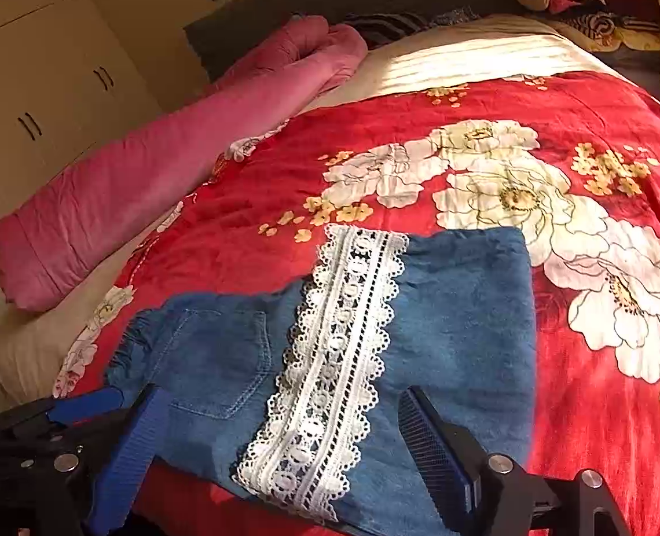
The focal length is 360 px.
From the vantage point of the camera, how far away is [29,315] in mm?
650

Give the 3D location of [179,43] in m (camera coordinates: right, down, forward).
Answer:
(-1.088, -1.792, 2.191)

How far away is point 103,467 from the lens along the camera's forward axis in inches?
2.39

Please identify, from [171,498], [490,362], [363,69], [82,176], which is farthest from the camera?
[363,69]

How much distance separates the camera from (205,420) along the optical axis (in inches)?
9.24

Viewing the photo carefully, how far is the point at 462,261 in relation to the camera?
24.1 cm

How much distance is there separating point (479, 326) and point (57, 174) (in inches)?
106.09

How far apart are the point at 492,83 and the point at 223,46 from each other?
212.8 cm

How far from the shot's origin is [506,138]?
0.387m

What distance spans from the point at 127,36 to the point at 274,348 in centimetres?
324.5

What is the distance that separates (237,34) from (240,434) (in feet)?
8.035

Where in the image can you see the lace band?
[333, 380]

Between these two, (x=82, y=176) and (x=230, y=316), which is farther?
(x=82, y=176)

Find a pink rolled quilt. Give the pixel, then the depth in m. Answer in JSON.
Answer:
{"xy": [171, 166], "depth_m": 0.707}

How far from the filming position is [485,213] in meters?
0.309

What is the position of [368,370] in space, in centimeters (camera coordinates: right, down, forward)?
(2.5, 6.3, 21.3)

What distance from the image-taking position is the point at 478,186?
34.1 cm

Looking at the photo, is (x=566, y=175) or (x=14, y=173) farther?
(x=14, y=173)

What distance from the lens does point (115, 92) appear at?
7.430 feet
